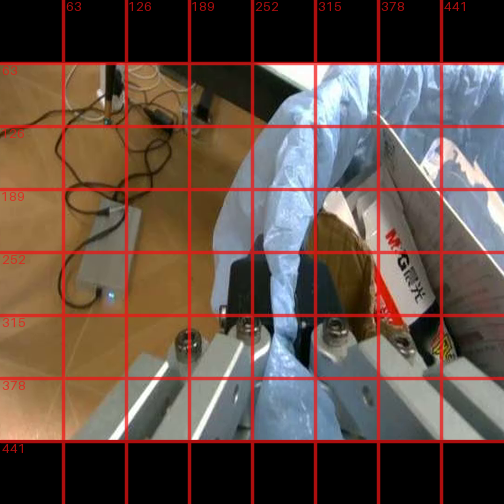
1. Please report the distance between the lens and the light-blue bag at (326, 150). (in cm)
Its depth is about 12.3 centimetres.
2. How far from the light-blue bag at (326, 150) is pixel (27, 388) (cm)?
About 89.2 centimetres.
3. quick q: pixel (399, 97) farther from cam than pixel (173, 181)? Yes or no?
no
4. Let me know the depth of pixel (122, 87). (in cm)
Estimated at 120.4 centimetres.
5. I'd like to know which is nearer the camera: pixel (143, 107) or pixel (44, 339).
It's pixel (44, 339).
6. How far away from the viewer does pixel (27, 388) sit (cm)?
It's about 72.9 centimetres away.
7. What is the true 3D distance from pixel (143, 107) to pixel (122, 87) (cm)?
Estimated: 14.3 centimetres.
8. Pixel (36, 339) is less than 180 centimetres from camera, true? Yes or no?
yes
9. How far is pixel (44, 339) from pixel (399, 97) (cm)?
Close to 92.9 centimetres.
